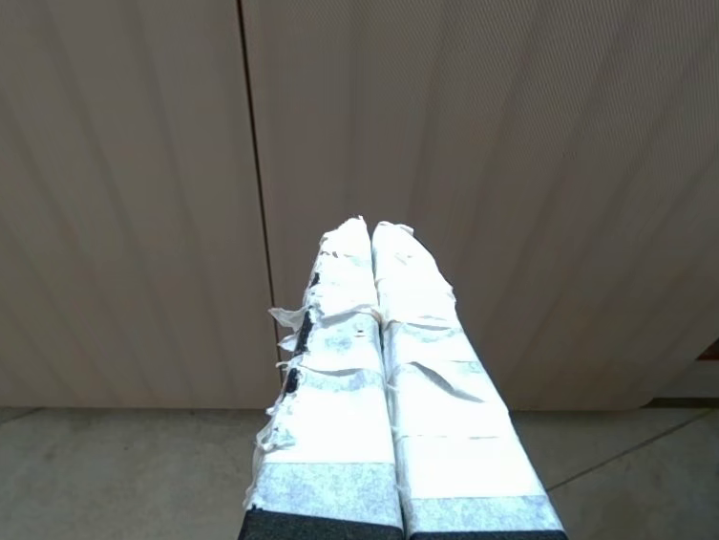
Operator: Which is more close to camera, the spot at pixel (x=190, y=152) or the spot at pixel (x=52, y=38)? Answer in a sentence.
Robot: The nearer one is the spot at pixel (x=52, y=38).
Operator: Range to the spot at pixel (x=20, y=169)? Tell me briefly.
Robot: 390 mm, roughly.
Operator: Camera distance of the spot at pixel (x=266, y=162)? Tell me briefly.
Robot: Somewhere near 394 mm.
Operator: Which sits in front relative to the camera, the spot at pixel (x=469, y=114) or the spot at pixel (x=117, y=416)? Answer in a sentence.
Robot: The spot at pixel (x=469, y=114) is the nearer one.
